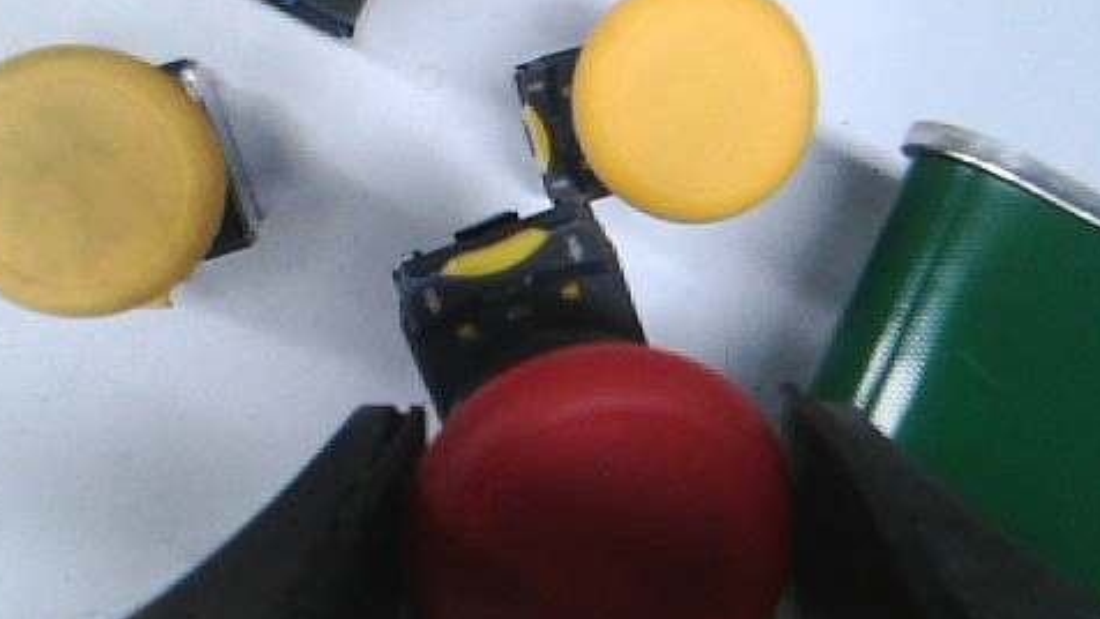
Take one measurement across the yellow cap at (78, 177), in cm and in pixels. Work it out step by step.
Real span ≈ 3.7 cm
Edges: (78, 47), (78, 312)
Span in the image = 312 - 47 = 265 px
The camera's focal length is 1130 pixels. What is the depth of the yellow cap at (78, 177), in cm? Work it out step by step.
Depth = focal length × real span / span in the image = 1130 × 3.7 / 265 = 15.8 cm
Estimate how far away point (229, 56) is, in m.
0.230
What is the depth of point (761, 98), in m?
0.174
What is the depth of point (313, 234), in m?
0.236
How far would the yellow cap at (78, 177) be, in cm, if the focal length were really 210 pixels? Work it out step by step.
Depth = focal length × real span / span in the image = 210 × 3.7 / 265 = 2.9 cm
